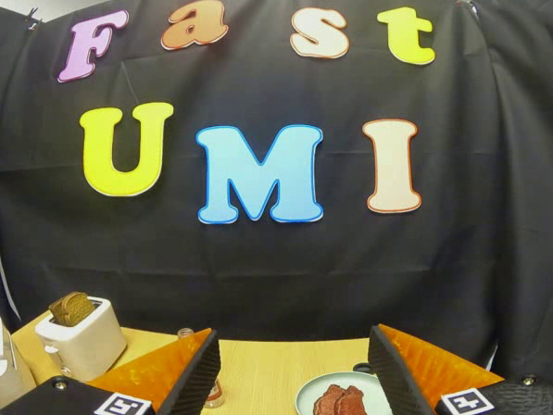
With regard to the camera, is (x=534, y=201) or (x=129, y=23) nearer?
(x=534, y=201)

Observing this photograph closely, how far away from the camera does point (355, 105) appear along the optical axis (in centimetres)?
80.5

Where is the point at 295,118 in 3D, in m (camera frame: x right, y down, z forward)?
(0.053, -0.286, 0.806)

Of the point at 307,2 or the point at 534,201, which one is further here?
the point at 307,2

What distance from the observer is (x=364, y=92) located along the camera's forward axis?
80.7cm

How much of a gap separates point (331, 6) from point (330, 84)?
408 millimetres

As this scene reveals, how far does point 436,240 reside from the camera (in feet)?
2.52

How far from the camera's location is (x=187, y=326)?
0.80m

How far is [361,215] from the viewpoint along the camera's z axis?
2.566 ft

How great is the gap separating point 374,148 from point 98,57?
38.53 inches

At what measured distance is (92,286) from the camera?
79.8 centimetres

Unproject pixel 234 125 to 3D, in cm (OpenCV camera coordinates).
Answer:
(-11.9, -26.1, 80.5)

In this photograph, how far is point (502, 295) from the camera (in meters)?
0.65

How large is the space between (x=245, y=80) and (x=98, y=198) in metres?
0.60

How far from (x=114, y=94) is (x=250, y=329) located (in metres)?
0.92

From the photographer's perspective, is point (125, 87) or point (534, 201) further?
point (125, 87)

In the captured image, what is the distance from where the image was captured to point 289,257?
78.7 centimetres

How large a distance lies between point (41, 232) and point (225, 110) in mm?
757

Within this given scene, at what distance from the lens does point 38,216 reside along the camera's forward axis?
2.473 feet

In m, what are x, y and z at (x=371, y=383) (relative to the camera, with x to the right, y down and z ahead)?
(0.190, 0.410, 0.486)

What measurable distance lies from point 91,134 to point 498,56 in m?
1.44
